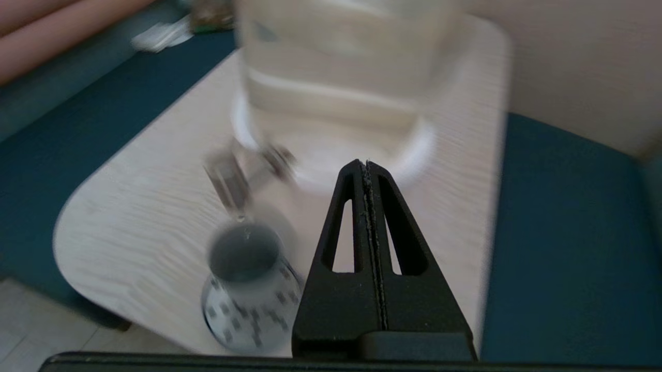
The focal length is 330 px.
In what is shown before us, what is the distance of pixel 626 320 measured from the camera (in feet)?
2.363

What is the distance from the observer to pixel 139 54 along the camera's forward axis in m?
1.191

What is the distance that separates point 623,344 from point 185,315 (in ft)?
2.810

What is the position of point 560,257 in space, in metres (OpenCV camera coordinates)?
(0.589, 0.178, 0.847)

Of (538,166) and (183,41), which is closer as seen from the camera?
(538,166)

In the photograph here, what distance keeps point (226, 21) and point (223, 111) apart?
824mm

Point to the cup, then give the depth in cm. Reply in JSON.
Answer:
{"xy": [244, 253], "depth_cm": 33.4}

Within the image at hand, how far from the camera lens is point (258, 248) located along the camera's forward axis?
338 millimetres

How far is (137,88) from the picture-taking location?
1080mm

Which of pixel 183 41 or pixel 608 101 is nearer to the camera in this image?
pixel 608 101

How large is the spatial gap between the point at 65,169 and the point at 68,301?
363mm

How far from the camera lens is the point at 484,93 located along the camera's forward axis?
2.494ft

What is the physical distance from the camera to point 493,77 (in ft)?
2.614

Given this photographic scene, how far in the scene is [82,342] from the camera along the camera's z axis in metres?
1.027

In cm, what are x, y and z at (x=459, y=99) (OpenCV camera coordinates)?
(28.5, -19.9, 74.1)

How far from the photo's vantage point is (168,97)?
106.5cm

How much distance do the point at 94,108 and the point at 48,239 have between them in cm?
45.3

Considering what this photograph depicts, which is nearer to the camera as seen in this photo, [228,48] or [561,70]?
[561,70]
